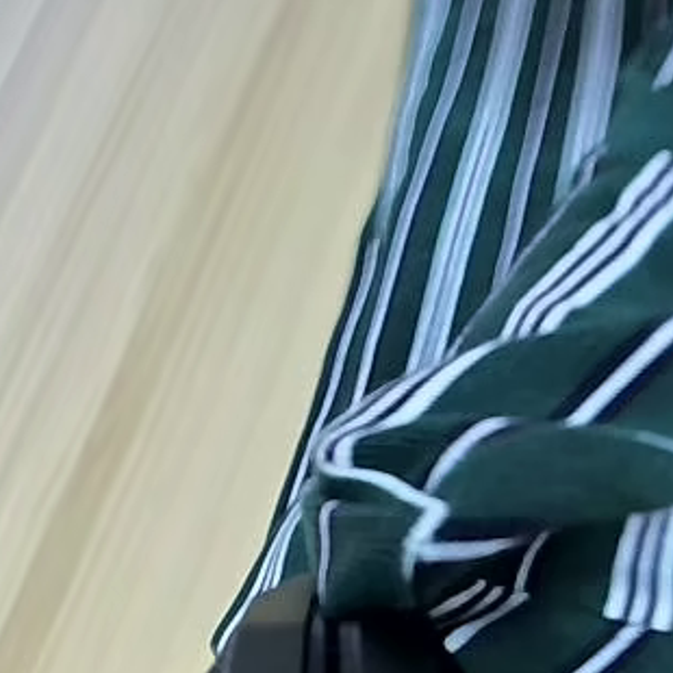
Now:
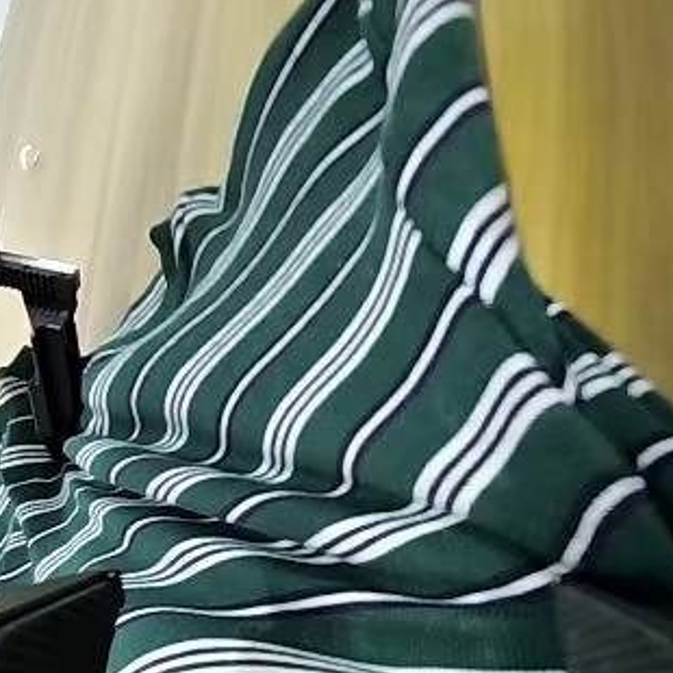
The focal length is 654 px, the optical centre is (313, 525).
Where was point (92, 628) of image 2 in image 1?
on the gripper
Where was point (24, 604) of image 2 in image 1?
on the gripper
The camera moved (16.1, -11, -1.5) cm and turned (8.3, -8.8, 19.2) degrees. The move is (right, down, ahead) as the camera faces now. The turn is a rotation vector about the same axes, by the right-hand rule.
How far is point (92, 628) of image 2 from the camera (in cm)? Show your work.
In image 1: it moves with the camera, so can't triangulate
Depth ≈ 8.9 cm
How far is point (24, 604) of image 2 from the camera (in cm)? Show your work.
In image 1: it moves with the camera, so can't triangulate
Depth ≈ 7.5 cm
